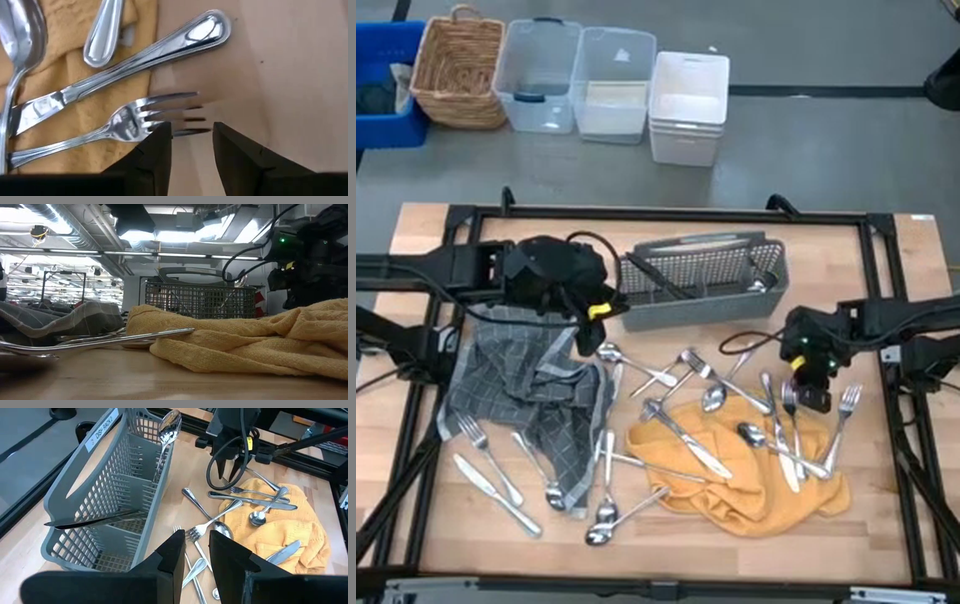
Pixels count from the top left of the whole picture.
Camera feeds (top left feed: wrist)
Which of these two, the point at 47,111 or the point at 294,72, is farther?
the point at 47,111

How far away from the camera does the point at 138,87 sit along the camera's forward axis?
130 millimetres

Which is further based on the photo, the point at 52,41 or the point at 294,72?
the point at 52,41

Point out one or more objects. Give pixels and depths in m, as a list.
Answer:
- fork (118, 127): 0.133 m
- knife (124, 71): 0.126 m

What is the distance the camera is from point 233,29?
116 mm

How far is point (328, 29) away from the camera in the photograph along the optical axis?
103mm

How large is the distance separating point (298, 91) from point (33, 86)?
17.1 centimetres

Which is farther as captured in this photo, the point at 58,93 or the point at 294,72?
the point at 58,93

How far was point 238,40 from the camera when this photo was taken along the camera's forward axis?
4.55 inches

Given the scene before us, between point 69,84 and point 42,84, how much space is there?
2.1 cm

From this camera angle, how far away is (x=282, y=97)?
0.112 meters

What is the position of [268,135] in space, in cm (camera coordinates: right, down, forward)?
(5.5, 2.2, 11.6)

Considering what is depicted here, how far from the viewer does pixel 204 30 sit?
0.116 metres

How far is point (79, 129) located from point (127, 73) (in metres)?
0.056

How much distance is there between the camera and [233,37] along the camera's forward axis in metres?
0.116

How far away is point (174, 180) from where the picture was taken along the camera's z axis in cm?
13.4

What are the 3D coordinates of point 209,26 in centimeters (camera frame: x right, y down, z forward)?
(2.0, -4.1, 11.6)
